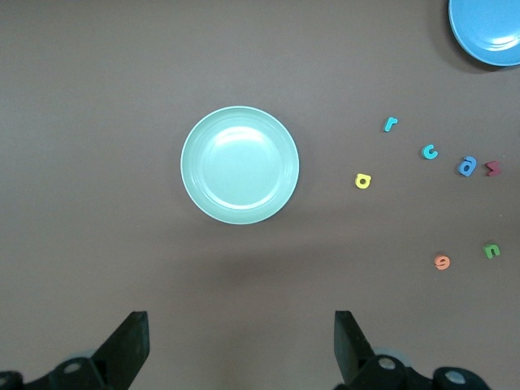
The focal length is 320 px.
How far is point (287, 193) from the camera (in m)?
0.54
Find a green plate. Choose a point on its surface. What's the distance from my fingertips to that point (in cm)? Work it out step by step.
Where the fingertips would meet: at (242, 317), depth ≈ 16.4 cm
Green plate: at (239, 158), depth ≈ 54.4 cm
Ahead = object depth - fingertip depth = 54.4 - 16.4 = 38.0 cm
Right of the fingertips ≈ -3.0 cm
Down from the fingertips ≈ -13.1 cm
Distance = sqrt(ahead^2 + right^2 + down^2) = sqrt(38.0^2 + (-3.0)^2 + (-13.1)^2) = 40.3 cm
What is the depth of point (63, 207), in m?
0.56
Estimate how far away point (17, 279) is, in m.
0.57
